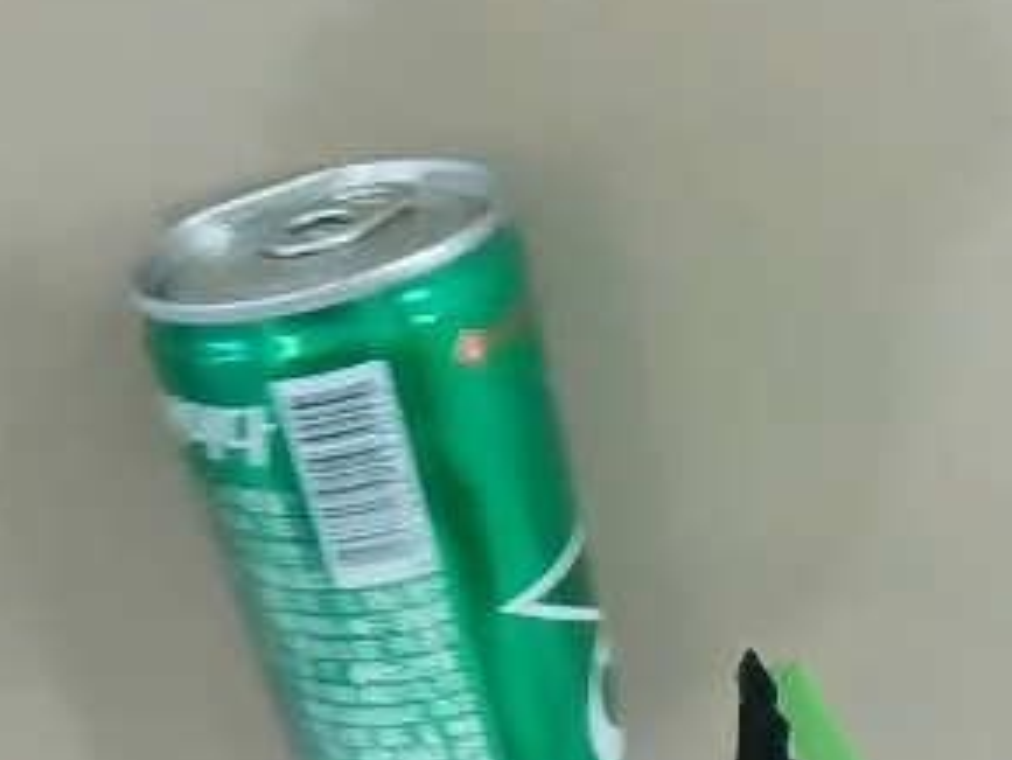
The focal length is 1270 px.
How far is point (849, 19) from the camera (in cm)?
18.0
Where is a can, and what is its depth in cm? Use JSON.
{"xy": [344, 348], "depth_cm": 14.7}
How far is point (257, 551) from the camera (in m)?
0.164
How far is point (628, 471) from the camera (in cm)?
21.1
